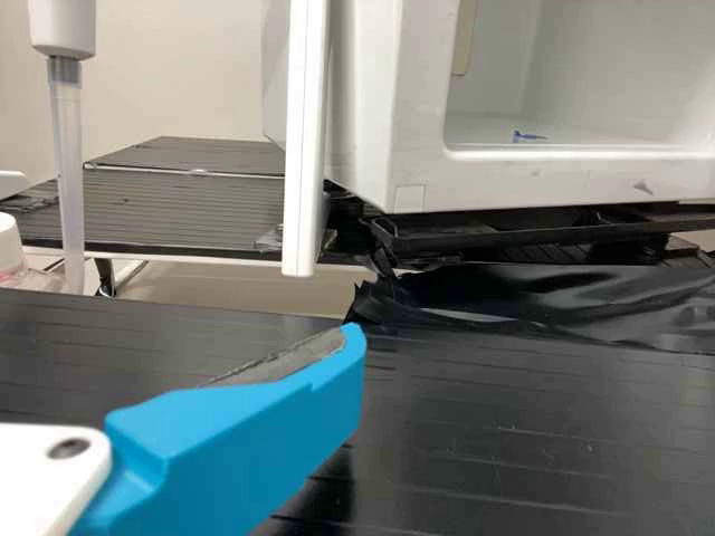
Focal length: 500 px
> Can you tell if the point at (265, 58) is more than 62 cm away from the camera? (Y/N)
N
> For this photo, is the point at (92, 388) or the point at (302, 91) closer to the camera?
the point at (92, 388)
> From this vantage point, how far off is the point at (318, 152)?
26.2 cm
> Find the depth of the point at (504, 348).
23.6 cm
